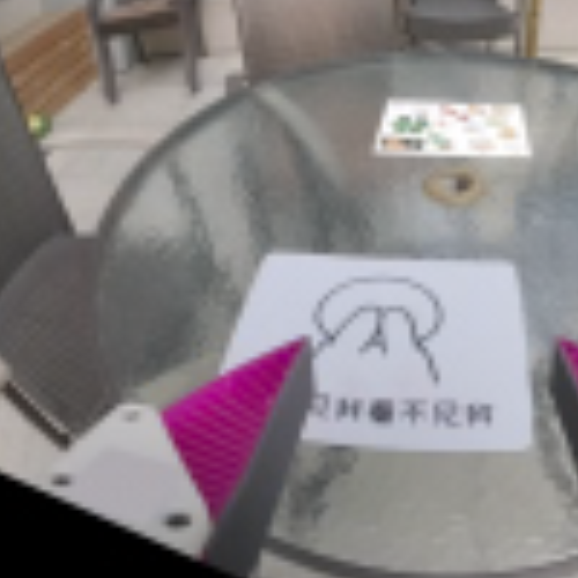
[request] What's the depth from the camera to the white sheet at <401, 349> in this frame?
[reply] 438 mm
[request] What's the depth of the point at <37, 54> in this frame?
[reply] 2586 mm
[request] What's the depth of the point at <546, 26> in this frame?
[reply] 2459 mm
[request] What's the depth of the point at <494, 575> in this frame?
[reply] 294 mm
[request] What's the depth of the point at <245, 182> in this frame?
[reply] 657 mm
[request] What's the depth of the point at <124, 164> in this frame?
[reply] 2274 mm
